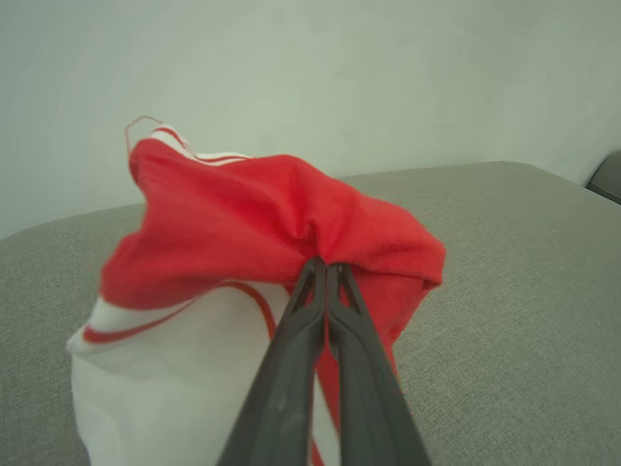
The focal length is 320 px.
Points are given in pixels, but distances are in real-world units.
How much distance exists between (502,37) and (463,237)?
369 mm

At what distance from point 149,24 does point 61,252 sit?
0.738 feet

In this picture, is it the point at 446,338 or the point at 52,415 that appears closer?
the point at 52,415

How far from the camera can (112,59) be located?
0.326 metres

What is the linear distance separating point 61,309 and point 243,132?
27.9 cm

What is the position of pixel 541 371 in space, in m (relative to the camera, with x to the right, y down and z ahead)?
(0.168, 0.101, 0.206)

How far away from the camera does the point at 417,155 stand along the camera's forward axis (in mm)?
560

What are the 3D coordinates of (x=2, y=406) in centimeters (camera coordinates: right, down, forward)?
(-16.9, 9.5, 17.1)

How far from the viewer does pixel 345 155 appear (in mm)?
501

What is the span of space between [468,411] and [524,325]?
108mm

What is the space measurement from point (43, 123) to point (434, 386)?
424 mm

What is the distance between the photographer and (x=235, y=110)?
1.310 ft

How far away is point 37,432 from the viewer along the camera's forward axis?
16.1cm

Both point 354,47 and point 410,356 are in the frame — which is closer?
point 410,356

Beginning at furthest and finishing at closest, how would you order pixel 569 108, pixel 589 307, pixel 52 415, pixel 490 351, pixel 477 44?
pixel 569 108 > pixel 477 44 > pixel 589 307 > pixel 490 351 > pixel 52 415

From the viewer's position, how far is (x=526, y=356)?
0.707 feet

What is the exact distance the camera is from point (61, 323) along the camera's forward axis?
213 millimetres

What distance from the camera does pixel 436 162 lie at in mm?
588

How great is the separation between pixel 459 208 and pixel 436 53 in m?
0.231

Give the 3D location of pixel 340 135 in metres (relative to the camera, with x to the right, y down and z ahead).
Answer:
(0.046, -0.144, 0.478)

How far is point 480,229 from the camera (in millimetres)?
365

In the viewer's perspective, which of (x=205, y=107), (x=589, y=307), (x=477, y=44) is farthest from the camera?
(x=477, y=44)

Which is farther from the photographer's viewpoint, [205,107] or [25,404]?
[205,107]
